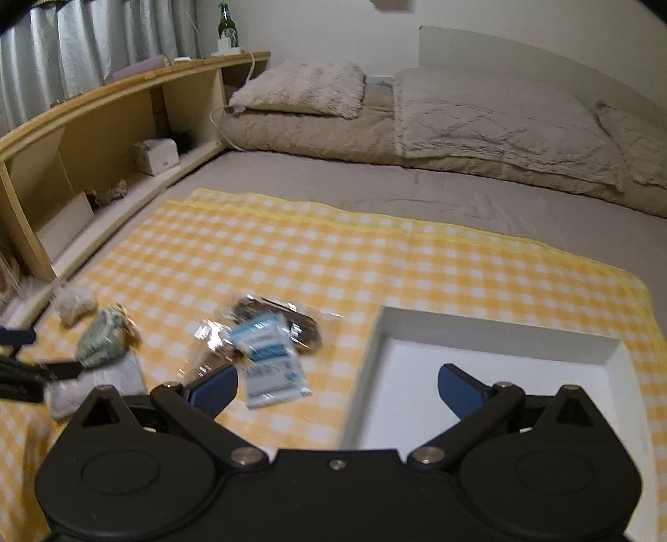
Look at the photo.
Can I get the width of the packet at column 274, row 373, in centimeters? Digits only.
5.7
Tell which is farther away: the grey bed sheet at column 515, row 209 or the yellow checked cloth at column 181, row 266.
grey bed sheet
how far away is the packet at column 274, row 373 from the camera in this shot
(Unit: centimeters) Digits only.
31.2
